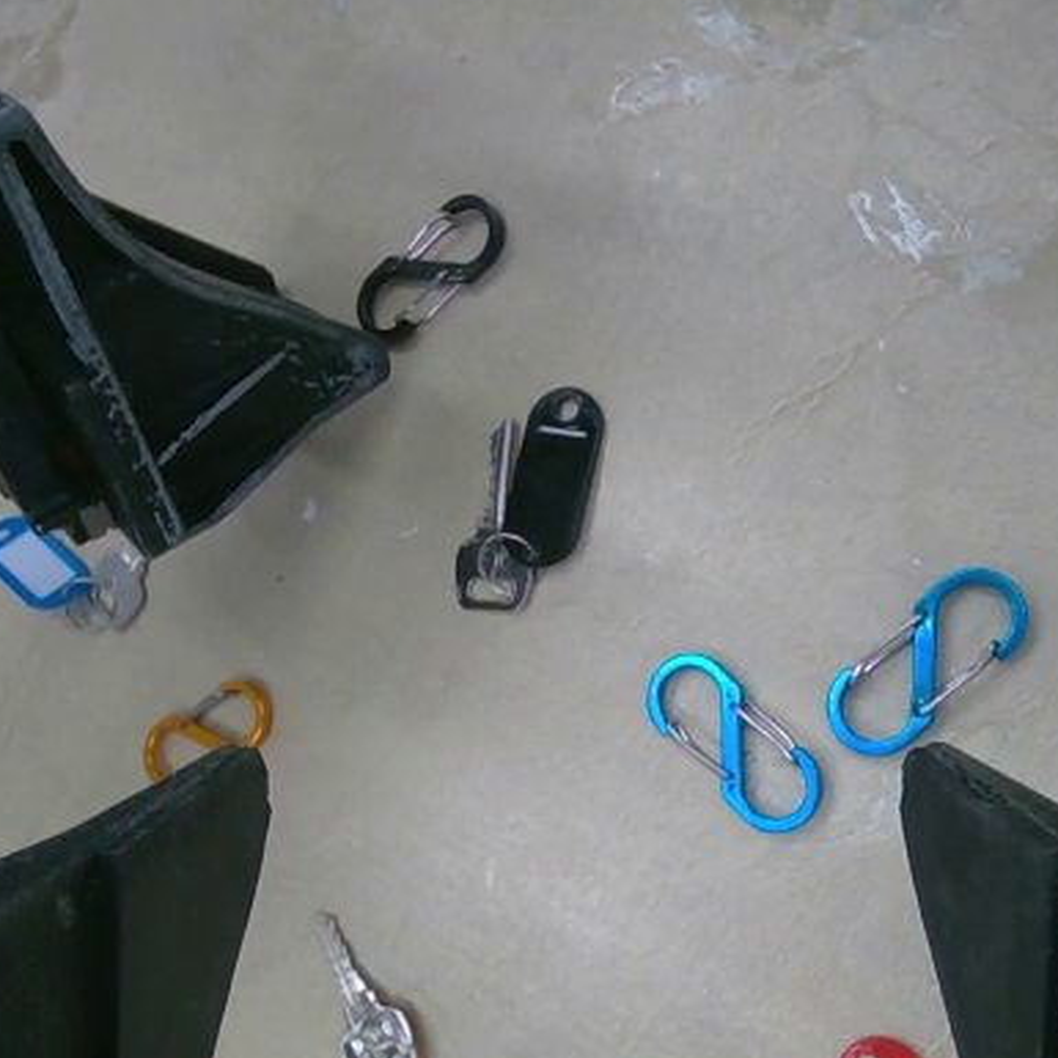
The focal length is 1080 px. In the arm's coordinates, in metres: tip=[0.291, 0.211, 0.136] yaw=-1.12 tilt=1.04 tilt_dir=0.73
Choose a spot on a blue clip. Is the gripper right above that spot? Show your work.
Blue clip: at (732, 707)
Spot straight below the gripper: (801, 755)
Offset right in the image ≈ -0.017 m
Offset up in the image ≈ 0.011 m
Image right, in the arm's axes = (cos(yaw), sin(yaw)) = (cos(-1.12), sin(-1.12)) = (0.436, -0.900)
Image up, in the arm's axes = (-sin(yaw), cos(yaw)) = (0.900, 0.436)
Move = offset right × image right + offset up × image up = -0.017 × (0.436, -0.900) + 0.011 × (0.900, 0.436) = (0.002, 0.020) m
Goal = tip + move = (0.291, 0.211) + (0.002, 0.020) = (0.293, 0.231) m
Length of the move = √(0.002² + 0.020²) = 0.02010 m
Lined up (within 0.02 m)? 0.02010 ≥ 0.02, so no
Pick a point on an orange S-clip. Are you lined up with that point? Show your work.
Orange S-clip: at (190, 721)
Spot straight below the gripper: (801, 755)
Offset right in the image ≈ -0.195 m
Offset up in the image ≈ 0.011 m
Image right, in the arm's axes = (cos(yaw), sin(yaw)) = (cos(-1.12), sin(-1.12)) = (0.436, -0.900)
Image up, in the arm's axes = (-sin(yaw), cos(yaw)) = (0.900, 0.436)
Move = offset right × image right + offset up × image up = -0.195 × (0.436, -0.900) + 0.011 × (0.900, 0.436) = (-0.075, 0.180) m
Goal = tip + move = (0.291, 0.211) + (-0.075, 0.180) = (0.216, 0.391) m
Length of the move = √((-0.075)² + 0.180²) = 0.195 m
Lined up (within 0.02 m)? 0.195 ≥ 0.02, so no
